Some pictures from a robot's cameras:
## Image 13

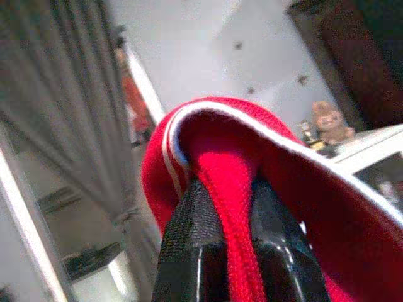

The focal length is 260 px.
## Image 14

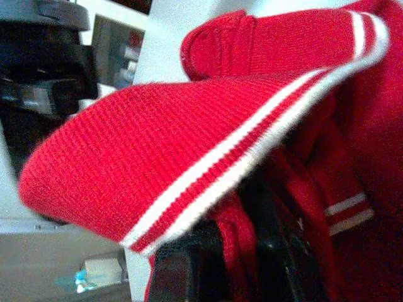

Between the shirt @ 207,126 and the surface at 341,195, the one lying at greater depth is the surface at 341,195.
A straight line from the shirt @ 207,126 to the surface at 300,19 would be 5.7 centimeters long.
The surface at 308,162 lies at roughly 8.8 centimeters from the camera.
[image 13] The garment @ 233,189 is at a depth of 6.4 centimeters.
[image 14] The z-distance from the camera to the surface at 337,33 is 7.8 centimeters.
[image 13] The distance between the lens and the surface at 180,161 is 7.5 centimeters.
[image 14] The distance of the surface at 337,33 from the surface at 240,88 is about 4.2 centimeters.
